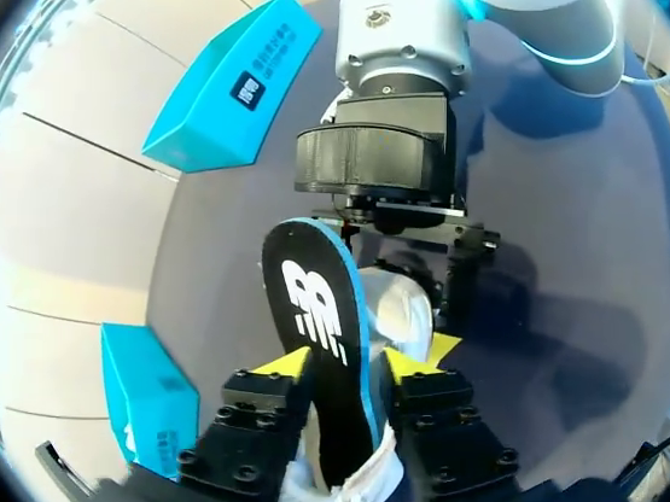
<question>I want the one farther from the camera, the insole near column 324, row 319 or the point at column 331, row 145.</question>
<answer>insole near column 324, row 319</answer>
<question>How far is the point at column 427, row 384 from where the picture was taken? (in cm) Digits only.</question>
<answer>7.7</answer>
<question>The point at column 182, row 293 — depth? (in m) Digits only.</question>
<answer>0.428</answer>
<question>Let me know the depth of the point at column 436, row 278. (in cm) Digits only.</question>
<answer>21.2</answer>
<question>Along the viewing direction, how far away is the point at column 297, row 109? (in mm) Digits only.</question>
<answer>365</answer>
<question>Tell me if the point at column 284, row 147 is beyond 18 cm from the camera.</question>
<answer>Yes</answer>
